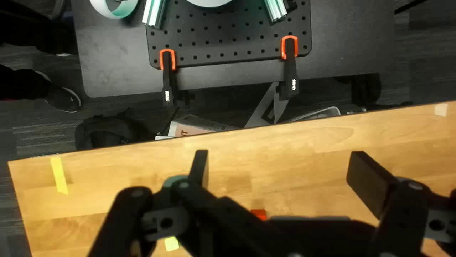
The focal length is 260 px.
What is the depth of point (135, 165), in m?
0.581
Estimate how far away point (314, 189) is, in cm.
55.9
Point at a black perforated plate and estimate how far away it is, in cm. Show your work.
Position in the image: (219, 36)
Edge pixels: (147, 35), (310, 25)
Span in the image = sqrt((310 - 147)^2 + (35 - 25)^2) = 163 px
True span: about 31.5 cm
Distance from the camera = focal length * true span / span in the image = 260 * 31.5 / 163 = 50.2 cm
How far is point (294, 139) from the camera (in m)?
0.546
